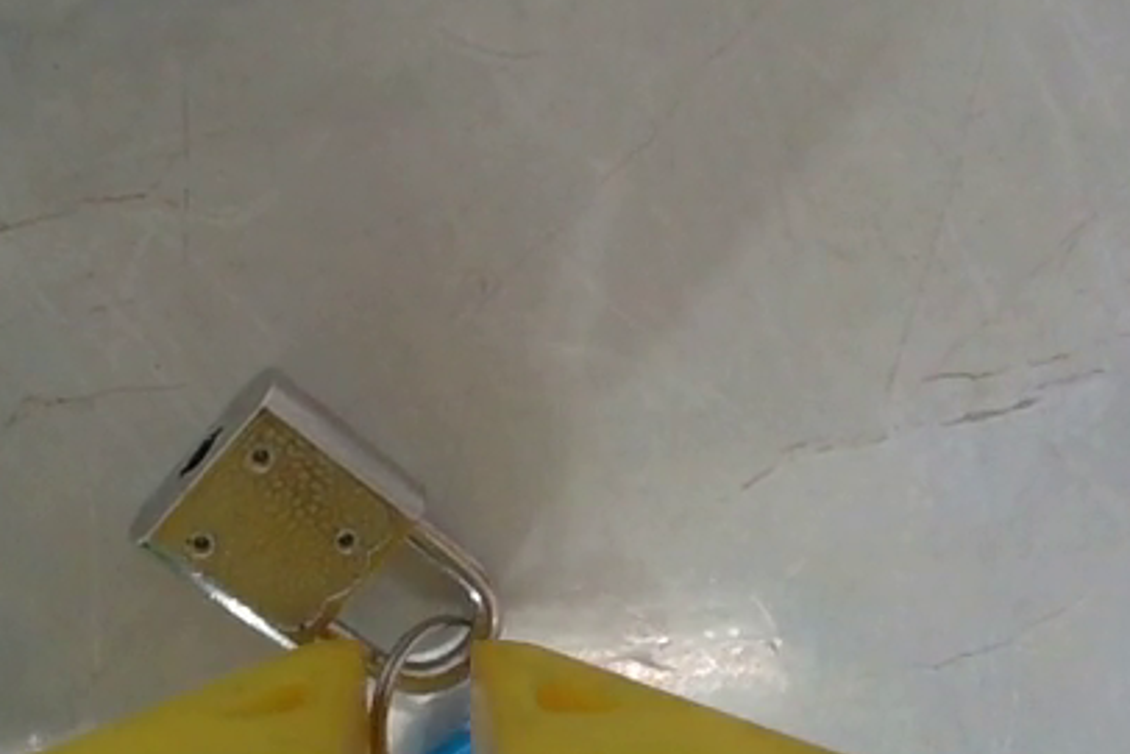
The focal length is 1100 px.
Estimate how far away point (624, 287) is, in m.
0.098
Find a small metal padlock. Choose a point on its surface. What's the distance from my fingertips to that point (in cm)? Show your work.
Where the fingertips would meet: pixel (419, 700), depth ≈ 9.3 cm
Small metal padlock: pixel (279, 513), depth ≈ 9.2 cm
Forward = object depth − fingertip depth = 9.2 − 9.3 = -0.1 cm
Right of the fingertips ≈ -1.2 cm
Down from the fingertips ≈ -1.6 cm
Total distance = √(forward² + right² + down²) = √((-0.1)² + (-1.2)² + (-1.6)²) = 2.0 cm
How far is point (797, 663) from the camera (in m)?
0.111
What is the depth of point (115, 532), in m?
0.093
